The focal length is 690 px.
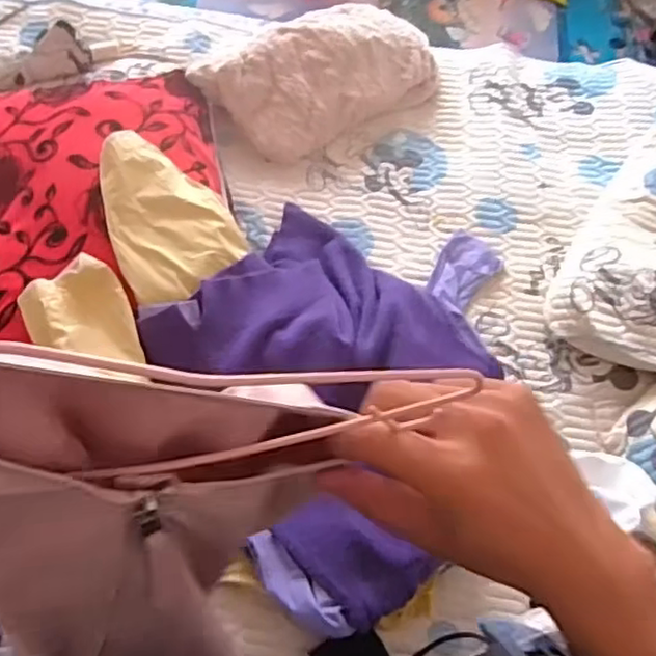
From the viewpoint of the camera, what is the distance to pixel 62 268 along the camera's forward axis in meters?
0.98

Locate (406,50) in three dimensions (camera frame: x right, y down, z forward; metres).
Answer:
(0.146, -0.553, 1.359)

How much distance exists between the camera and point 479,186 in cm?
132.5

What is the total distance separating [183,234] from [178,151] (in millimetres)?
177

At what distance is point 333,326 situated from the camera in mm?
1044

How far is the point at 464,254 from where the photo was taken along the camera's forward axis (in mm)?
1242

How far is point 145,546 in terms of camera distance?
0.31 meters

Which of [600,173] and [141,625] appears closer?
[141,625]

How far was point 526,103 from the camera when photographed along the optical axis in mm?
1431

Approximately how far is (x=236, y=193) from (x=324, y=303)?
32.9cm

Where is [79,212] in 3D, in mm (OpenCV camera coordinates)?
(-389, -182, 1018)

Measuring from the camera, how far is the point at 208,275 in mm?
1026

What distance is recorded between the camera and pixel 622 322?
1.15 m

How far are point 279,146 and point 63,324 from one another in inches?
22.13

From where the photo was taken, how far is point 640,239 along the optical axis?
1.23 metres

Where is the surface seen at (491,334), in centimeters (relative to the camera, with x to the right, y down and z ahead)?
(26.3, 0.6, 119.6)

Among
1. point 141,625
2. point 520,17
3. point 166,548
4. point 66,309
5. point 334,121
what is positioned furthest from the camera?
point 520,17

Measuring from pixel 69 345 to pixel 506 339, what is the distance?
2.311 ft

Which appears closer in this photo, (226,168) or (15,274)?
(15,274)

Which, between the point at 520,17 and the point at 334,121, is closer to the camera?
the point at 334,121

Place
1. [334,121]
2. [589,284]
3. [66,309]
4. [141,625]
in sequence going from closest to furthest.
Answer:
[141,625]
[66,309]
[589,284]
[334,121]

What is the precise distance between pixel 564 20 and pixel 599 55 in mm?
169

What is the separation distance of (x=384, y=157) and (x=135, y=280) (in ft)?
1.90
